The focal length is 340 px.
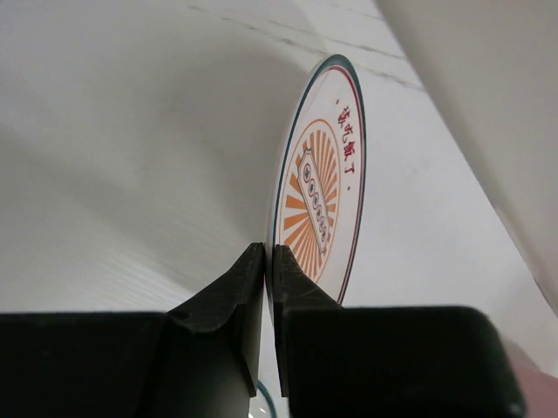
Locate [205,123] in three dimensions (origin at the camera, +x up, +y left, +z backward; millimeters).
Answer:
(56, 47, -210)

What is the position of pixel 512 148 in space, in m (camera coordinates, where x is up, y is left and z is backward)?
(0.064, -0.227, -0.332)

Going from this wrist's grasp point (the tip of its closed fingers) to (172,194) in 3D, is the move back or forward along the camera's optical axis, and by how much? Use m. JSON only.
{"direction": "forward", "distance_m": 0.057}

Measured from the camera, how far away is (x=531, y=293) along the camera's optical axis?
1.739 ft

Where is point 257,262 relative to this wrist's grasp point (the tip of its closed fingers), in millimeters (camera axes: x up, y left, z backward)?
(-1, 2, 31)

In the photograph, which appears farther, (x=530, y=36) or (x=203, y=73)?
(x=530, y=36)

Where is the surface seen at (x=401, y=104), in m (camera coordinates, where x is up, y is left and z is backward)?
(0.097, -0.106, -0.301)

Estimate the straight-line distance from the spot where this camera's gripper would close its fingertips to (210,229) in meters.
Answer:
0.085

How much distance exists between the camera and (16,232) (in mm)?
169

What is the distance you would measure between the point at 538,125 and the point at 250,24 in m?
0.258

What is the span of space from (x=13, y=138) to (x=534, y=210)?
1.602 ft

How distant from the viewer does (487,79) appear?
282mm

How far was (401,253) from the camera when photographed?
33.7 centimetres

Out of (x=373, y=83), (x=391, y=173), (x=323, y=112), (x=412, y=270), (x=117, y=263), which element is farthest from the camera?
(x=412, y=270)

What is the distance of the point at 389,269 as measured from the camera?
0.331 m

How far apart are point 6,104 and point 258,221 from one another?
15.1cm

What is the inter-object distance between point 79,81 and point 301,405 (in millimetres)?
197

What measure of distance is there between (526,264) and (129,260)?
1.795 ft

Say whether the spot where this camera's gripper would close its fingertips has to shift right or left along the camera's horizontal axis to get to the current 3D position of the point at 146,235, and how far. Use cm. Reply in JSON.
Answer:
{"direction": "left", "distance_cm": 7.4}

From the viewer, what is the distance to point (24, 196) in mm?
168

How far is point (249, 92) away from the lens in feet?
0.730

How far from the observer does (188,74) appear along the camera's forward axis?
200 mm

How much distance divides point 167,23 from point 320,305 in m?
0.184

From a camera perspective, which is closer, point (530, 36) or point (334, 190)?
point (334, 190)

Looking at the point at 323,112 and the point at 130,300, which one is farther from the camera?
the point at 130,300

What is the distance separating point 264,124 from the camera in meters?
0.232

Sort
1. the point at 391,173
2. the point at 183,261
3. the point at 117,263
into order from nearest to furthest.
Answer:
the point at 117,263 → the point at 183,261 → the point at 391,173
